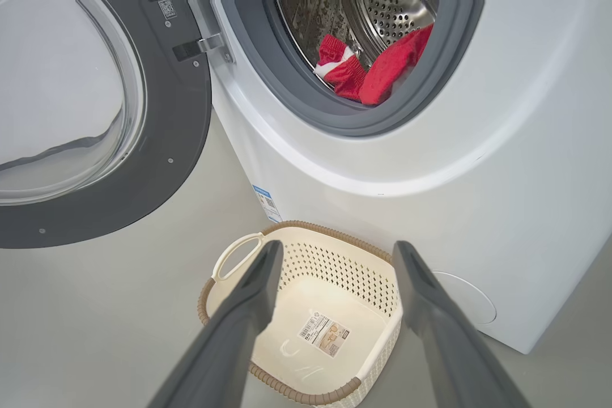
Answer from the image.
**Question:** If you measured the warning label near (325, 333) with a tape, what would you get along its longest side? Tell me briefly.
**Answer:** The maximum extent of the warning label near (325, 333) is roughly 0.073 m.

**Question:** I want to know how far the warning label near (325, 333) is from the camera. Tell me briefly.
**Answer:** The estimated depth of the warning label near (325, 333) from the camera is 0.462 m.

